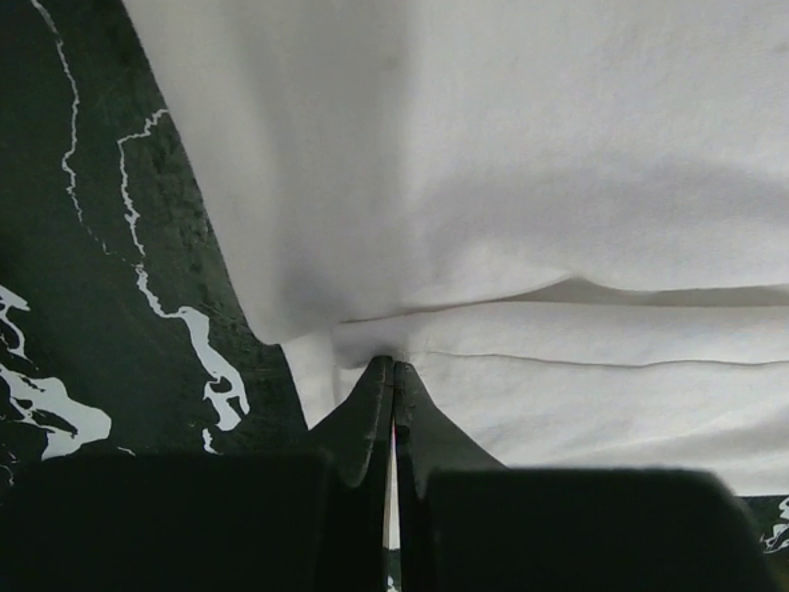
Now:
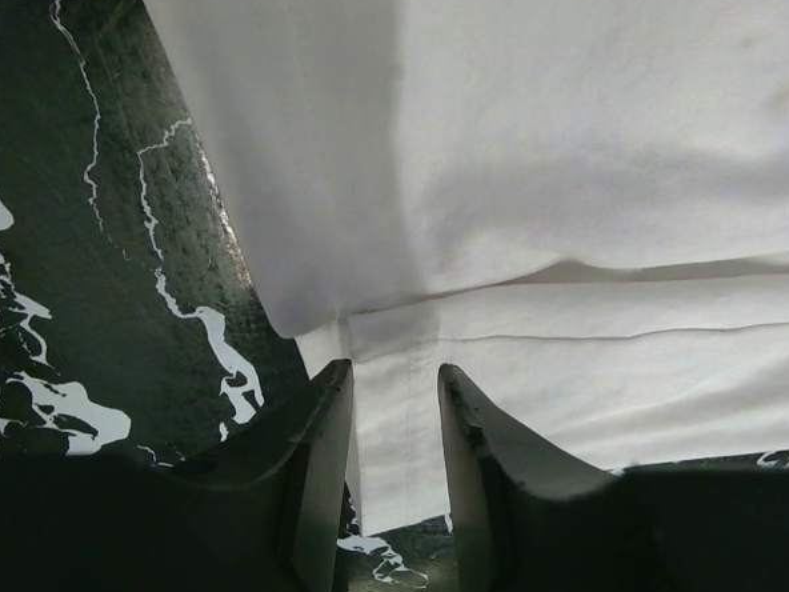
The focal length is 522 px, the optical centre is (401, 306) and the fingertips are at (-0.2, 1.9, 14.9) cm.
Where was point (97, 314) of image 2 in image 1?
[77, 308]
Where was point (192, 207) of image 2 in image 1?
[175, 201]
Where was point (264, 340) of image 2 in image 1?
[250, 345]
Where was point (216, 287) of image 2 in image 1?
[200, 287]
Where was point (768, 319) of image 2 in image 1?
out of view
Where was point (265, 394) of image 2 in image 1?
[251, 401]
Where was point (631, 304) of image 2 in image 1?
[642, 330]
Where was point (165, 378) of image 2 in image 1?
[147, 379]
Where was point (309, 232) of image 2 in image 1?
[297, 234]
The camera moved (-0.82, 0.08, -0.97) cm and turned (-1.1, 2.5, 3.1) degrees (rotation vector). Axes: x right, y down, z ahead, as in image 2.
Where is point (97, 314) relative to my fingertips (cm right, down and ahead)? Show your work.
Match in image 1: (77, 308)
Lens distortion: small
Corrected for the turn = (77, 308) rotated by (1.1, -2.5, -3.1) degrees = (45, 317)
Parallax in x = 45 − 97 = -52 px
Pixels from centre = 45 − 401 = -356 px
Depth = (focal length × move right − pixels from centre × move ahead) / parallax = (522 × (-0.82) − (-356) × (-0.97)) / (-52) = (-428.04 − 345.32) / (-52) = -773.36 / (-52) = 14.9 cm
Right of the camera = (x − centre x) × depth / focal length = (97 − 401) × 14.9 / 522 = -8.7 cm
Down from the camera = (y − centre y) × depth / focal length = (314 − 306) × 14.9 / 522 = 0.2 cm
Offset = (right, down, depth) − fingertips = (-8.7, 0.2, 14.9) − (-0.2, 1.9, 14.9) = (-8.5, -1.7, 0.0) cm
Between the fingers? no
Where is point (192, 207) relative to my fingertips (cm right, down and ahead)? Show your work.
Match in image 1: (175, 201)
Lens distortion: small
Corrected for the turn = (175, 201) rotated by (1.1, -2.5, -3.1) degrees = (141, 202)
Parallax in x = 141 − 192 = -51 px
Pixels from centre = 141 − 401 = -260 px
Depth = (focal length × move right − pixels from centre × move ahead) / parallax = (522 × (-0.82) − (-260) × (-0.97)) / (-51) = (-428.04 − 252.2) / (-51) = -680.24 / (-51) = 13.3 cm
Right of the camera = (x − centre x) × depth / focal length = (192 − 401) × 13.3 / 522 = -5.3 cm
Down from the camera = (y − centre y) × depth / focal length = (207 − 306) × 13.3 / 522 = -2.5 cm
Offset = (right, down, depth) − fingertips = (-5.3, -2.5, 13.3) − (-0.2, 1.9, 14.9) = (-5.1, -4.4, -1.6) cm
Between the fingers? no
